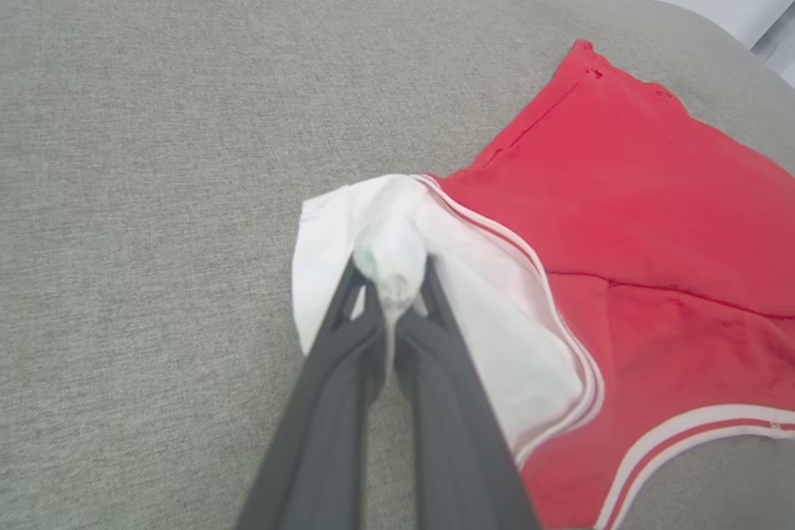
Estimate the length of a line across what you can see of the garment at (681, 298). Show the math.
Physical size: about 25.6 cm
Edge pixels: (543, 88), (772, 437)
Size in the image = sqrt((772 - 543)^2 + (437 - 88)^2) = 417 px
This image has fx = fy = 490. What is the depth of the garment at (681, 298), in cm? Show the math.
Distance from the camera = focal length * physical size / size in the image = 490 * 25.6 / 417 = 30.1 cm
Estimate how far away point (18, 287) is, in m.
0.18
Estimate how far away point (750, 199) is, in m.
0.33
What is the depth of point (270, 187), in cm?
24.0
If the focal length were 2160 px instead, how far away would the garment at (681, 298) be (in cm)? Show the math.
Distance from the camera = focal length * physical size / size in the image = 2160 * 25.6 / 417 = 132.6 cm
